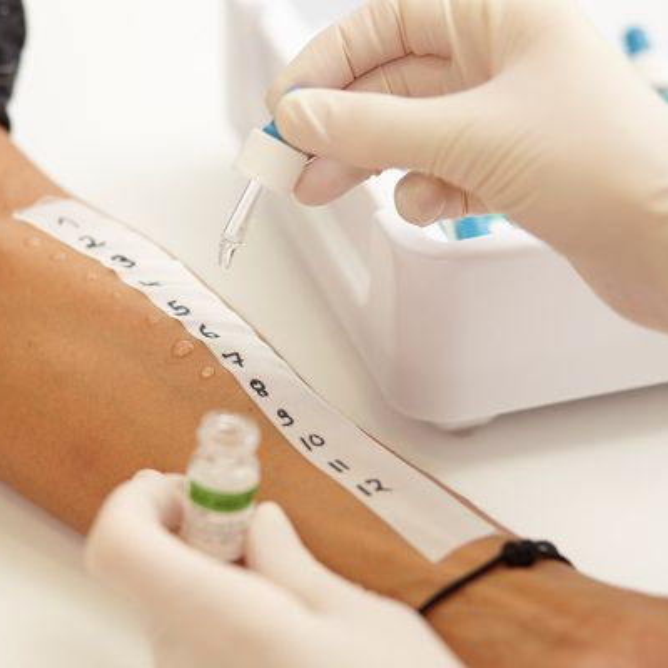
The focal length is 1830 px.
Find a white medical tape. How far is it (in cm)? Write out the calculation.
Position in the image: (269, 383)
Opposite edges: (49, 199), (460, 546)
Size in the image = √((460 - 49)² + (546 - 199)²) = 538 px
True size ≈ 20.6 cm
Depth = focal length · true size / size in the image = 1830 · 20.6 / 538 = 70.1 cm
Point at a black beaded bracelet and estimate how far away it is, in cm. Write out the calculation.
Position in the image: (500, 560)
Opposite edges: (418, 608), (553, 545)
Size in the image = √((553 - 418)² + (608 - 545)²) = 149 px
True size ≈ 5.1 cm
Depth = focal length · true size / size in the image = 1830 · 5.1 / 149 = 62.6 cm
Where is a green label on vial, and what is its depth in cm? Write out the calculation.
Position in the image: (221, 498)
Opposite edges: (189, 495), (251, 501)
Size in the image = √((251 - 189)² + (501 - 495)²) = 62 px
True size ≈ 1.9 cm
Depth = focal length · true size / size in the image = 1830 · 1.9 / 62 = 56.1 cm
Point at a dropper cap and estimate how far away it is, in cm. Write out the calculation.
Position in the image: (271, 161)
Opposite edges: (247, 137), (294, 184)
Size in the image = √((294 - 247)² + (184 - 137)²) = 66 px
True size ≈ 2.4 cm
Depth = focal length · true size / size in the image = 1830 · 2.4 / 66 = 66.5 cm
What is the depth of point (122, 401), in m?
0.707
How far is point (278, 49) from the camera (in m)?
0.832
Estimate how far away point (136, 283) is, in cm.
75.4
